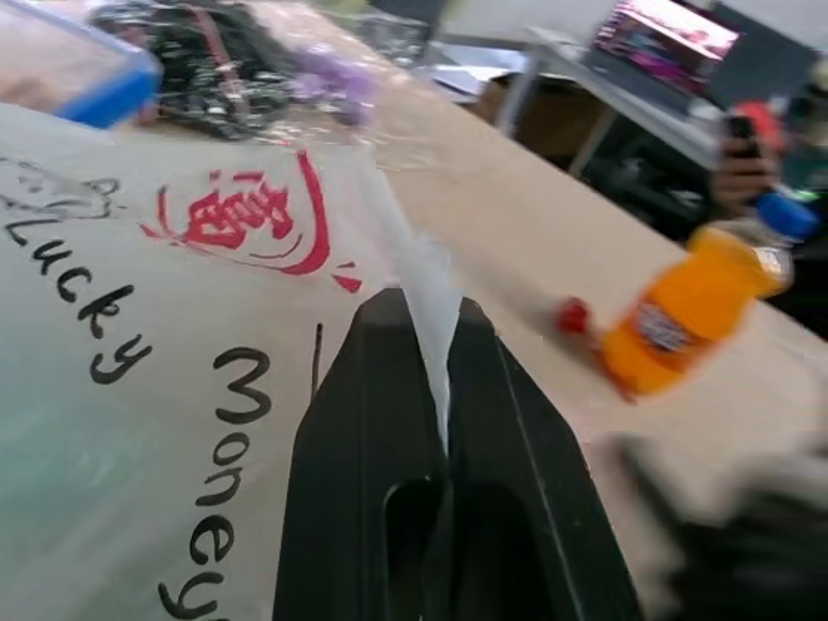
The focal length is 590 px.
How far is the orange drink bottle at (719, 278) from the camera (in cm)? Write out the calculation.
Actual size ~ 15.6 cm
Opposite edges: (609, 375), (803, 205)
Apparent size = sqrt((803 - 609)**2 + (375 - 205)**2) = 258 px
Depth = focal length * actual size / apparent size = 590 * 15.6 / 258 = 35.7 cm
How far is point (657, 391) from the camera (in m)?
0.41
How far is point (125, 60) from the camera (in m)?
0.37
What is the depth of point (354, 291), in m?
0.11
